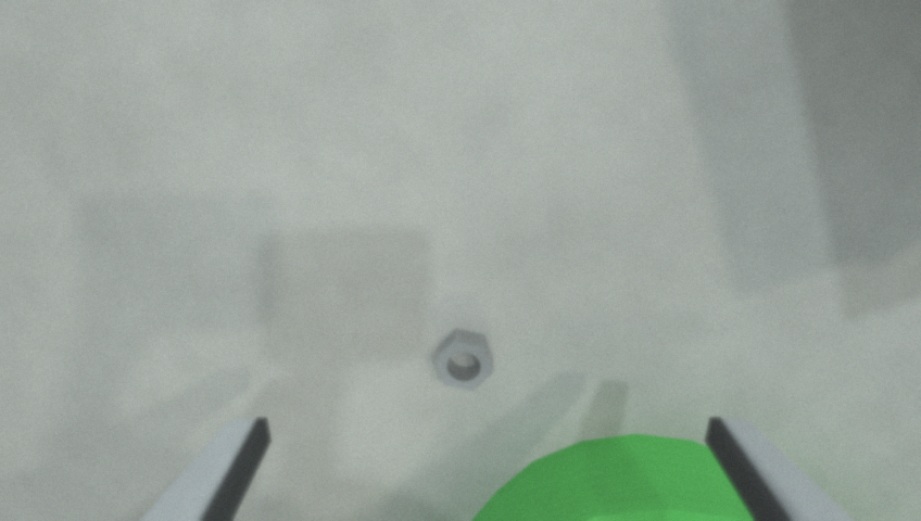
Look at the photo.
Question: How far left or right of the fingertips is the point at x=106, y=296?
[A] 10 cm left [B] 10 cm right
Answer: A

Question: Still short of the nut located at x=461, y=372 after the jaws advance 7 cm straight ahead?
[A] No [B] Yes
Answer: A

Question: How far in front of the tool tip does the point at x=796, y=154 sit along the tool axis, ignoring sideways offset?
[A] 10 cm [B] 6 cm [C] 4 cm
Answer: C

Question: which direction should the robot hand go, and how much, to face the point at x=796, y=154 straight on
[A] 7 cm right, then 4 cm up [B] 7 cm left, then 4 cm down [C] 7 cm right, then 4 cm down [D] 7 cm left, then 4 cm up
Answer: A

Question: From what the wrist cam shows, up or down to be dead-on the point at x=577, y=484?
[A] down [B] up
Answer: A

